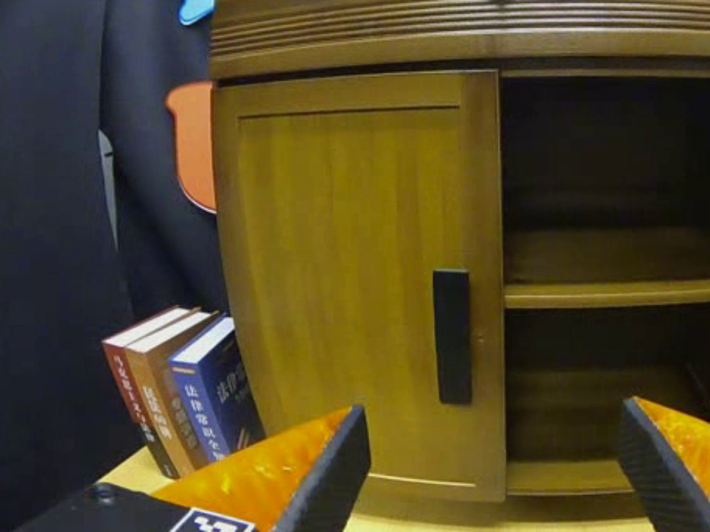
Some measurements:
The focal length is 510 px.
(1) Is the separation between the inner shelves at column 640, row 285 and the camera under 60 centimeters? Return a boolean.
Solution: true
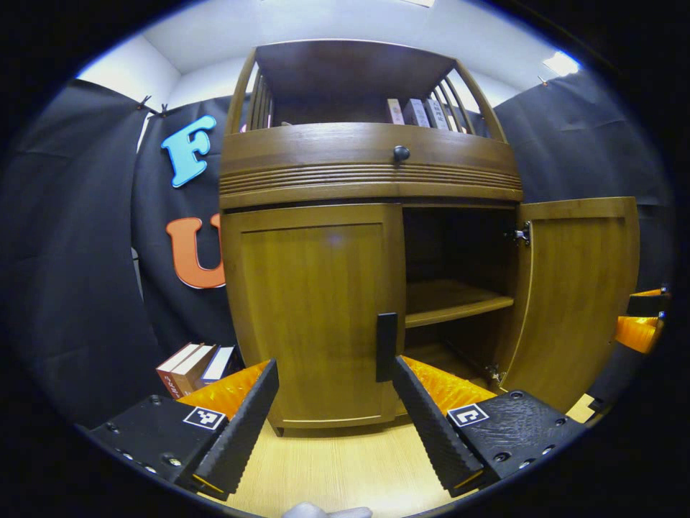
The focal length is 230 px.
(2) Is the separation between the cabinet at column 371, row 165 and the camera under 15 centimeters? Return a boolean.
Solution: false
